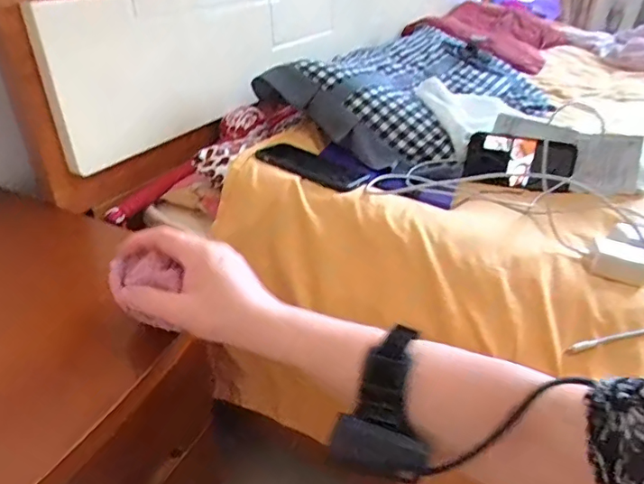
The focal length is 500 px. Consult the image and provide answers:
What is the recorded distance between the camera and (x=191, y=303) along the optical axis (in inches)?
15.52

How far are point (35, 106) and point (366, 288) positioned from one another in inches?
17.09

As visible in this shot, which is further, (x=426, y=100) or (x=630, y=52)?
(x=630, y=52)

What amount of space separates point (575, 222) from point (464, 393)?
364 mm

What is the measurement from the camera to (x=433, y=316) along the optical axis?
0.556 meters

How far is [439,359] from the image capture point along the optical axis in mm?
372

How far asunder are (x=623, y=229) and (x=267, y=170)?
17.36 inches

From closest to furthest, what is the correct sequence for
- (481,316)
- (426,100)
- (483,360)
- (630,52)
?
(483,360)
(481,316)
(426,100)
(630,52)

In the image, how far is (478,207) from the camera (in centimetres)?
65.1

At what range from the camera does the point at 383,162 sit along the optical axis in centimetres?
74.9

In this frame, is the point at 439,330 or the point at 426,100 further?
the point at 426,100

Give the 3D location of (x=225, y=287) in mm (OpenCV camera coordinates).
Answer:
(-75, 36, 395)

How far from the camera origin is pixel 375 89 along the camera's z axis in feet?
2.455

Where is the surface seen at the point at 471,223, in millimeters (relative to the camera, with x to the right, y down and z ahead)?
(183, -23, 616)

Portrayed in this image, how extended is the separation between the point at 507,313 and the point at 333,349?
8.98 inches

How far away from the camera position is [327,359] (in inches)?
15.16

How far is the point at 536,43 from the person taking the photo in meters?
1.223

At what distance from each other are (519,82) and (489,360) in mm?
799

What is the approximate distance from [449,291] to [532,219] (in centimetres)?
18.8

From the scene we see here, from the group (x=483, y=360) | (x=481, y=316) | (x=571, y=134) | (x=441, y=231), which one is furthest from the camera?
(x=571, y=134)

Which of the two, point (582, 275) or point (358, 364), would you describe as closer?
point (358, 364)

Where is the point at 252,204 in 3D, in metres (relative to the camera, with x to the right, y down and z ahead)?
(-0.088, -0.047, 0.633)

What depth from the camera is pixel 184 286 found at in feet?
1.305
